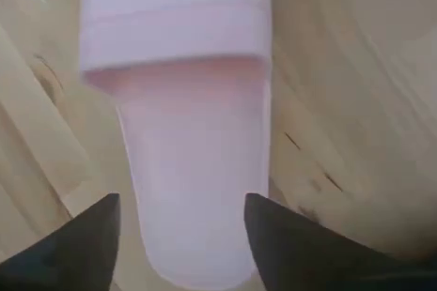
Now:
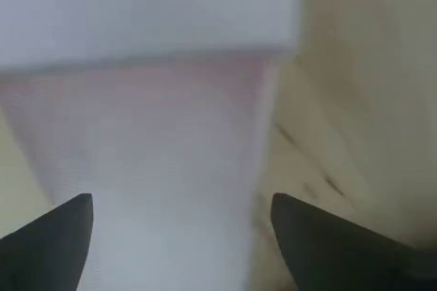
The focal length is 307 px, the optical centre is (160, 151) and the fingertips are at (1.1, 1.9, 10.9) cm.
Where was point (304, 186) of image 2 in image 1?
[310, 181]
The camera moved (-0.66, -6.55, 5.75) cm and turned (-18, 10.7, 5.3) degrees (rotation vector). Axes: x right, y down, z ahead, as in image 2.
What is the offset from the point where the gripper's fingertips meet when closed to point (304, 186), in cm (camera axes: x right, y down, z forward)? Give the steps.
Same point in image 1: (310, 181)
Lens distortion: small
Without the rotation = (310, 181) rotated by (18, -10.7, -5.3) degrees = (244, 74)
Parallax in y = 74 - 186 = -112 px
Pixels from centre = 74 - 151 = -77 px
Depth = (focal length * move down - pixels from centre * move ahead) / parallax = (307 * (-6.55) - (-77) * 5.75) / (-112) = (-2010.85 - (-442.75)) / (-112) = -1568.1 / (-112) = 14.0 cm
Right of the camera = (x - centre x) * depth / focal length = (304 - 160) * 14.0 / 307 = 6.6 cm
Down from the camera = (y - centre y) * depth / focal length = (186 - 151) * 14.0 / 307 = 1.6 cm
Offset = (right, down, depth) - fingertips = (6.6, 1.6, 14.0) - (1.1, 1.9, 10.9) = (5.5, -0.3, 3.1) cm
Between the fingers? no
